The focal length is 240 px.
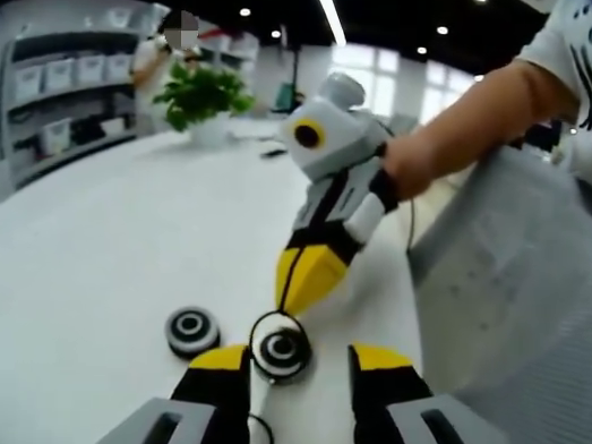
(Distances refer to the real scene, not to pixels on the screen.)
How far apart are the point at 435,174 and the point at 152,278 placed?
0.323m

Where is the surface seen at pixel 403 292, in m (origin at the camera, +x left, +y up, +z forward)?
(-0.115, -0.075, 0.231)

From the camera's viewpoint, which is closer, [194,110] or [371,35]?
[194,110]

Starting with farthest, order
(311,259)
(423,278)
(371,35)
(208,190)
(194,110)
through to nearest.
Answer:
(371,35), (194,110), (208,190), (423,278), (311,259)

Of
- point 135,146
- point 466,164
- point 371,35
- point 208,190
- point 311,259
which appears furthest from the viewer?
point 371,35

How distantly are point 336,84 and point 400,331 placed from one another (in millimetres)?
220

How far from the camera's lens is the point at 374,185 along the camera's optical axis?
0.162 metres

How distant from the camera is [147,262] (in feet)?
0.770

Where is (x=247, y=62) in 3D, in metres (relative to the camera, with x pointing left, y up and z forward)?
(0.925, 3.069, 3.822)

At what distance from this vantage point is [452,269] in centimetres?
24.1

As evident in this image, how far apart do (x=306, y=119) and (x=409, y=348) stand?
210 mm

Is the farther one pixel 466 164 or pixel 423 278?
pixel 423 278

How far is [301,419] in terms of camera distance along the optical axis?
115 millimetres

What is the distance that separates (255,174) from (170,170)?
227 mm

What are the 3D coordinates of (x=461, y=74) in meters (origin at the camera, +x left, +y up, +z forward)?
(-3.600, 3.303, 3.584)

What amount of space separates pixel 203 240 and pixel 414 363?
0.873 ft

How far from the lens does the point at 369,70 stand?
166.70 inches

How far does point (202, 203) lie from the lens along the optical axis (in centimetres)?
37.9

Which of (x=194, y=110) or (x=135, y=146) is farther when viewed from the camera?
(x=135, y=146)

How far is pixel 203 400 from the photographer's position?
0.059 meters

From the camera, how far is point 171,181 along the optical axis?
46.7 centimetres

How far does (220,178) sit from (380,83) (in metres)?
5.125

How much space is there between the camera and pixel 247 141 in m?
0.935
